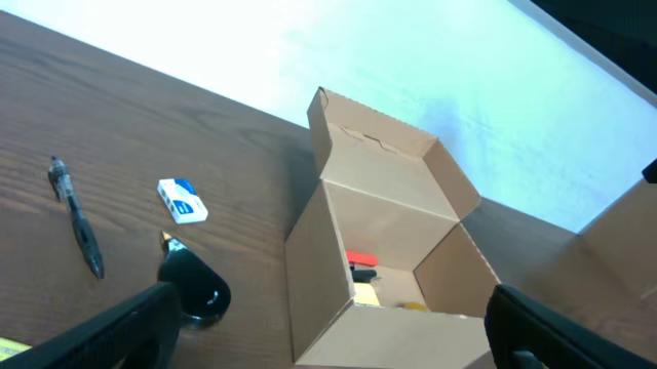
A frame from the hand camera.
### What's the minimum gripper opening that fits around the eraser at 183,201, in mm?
32 mm

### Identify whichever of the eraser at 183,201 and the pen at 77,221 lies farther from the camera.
The eraser

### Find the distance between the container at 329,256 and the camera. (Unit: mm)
275 mm

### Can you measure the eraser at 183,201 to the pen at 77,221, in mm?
87 mm

